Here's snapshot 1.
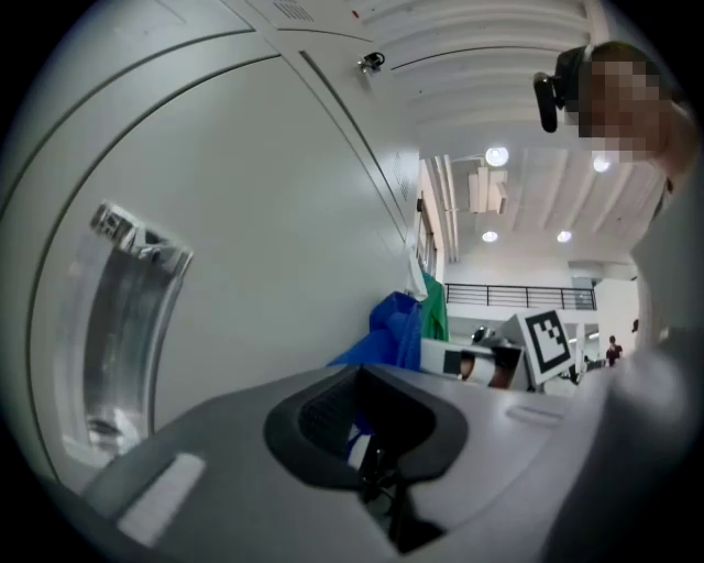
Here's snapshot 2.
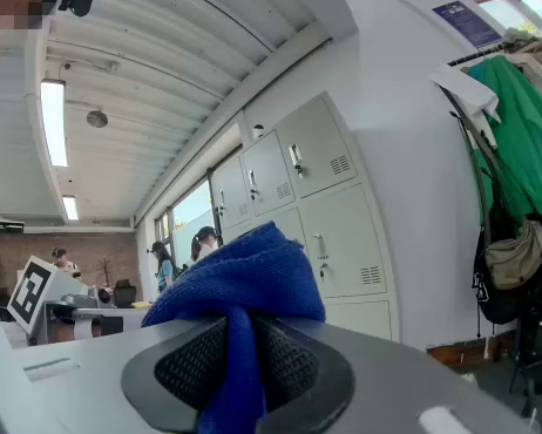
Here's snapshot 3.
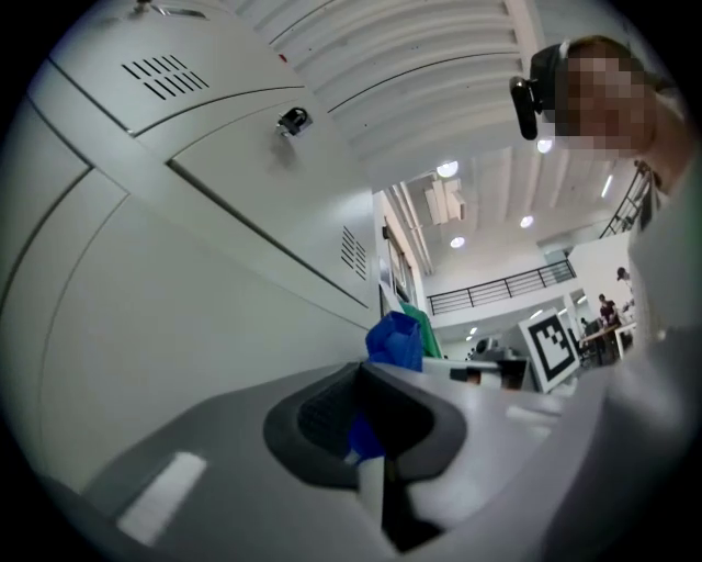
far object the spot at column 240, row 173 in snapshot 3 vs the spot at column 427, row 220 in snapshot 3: spot at column 427, row 220 in snapshot 3
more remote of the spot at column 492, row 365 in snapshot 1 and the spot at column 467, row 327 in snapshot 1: spot at column 467, row 327 in snapshot 1
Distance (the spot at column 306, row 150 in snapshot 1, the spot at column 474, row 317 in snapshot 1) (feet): 20.6
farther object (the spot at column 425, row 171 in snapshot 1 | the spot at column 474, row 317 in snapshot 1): spot at column 474, row 317 in snapshot 1
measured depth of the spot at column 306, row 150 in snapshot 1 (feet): 0.3
